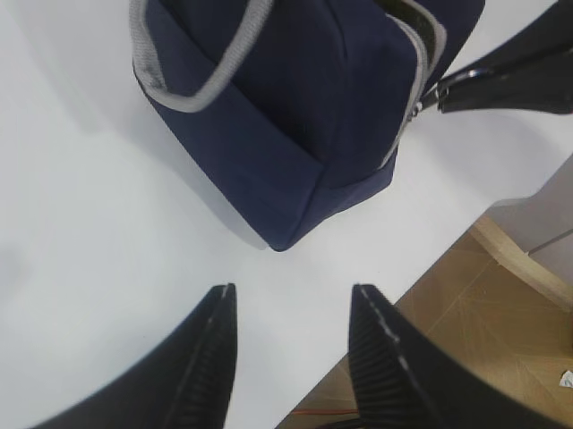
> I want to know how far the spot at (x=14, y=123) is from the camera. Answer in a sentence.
That's 37.0 cm.
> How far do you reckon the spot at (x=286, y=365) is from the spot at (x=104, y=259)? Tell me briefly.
About 15.7 cm apart.
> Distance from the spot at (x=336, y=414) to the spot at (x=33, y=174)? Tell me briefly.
About 94.8 cm apart.
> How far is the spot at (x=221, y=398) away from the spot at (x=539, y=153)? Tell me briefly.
About 49.2 cm.
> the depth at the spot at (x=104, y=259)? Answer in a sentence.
The camera is 33.2 cm from the spot at (x=104, y=259).
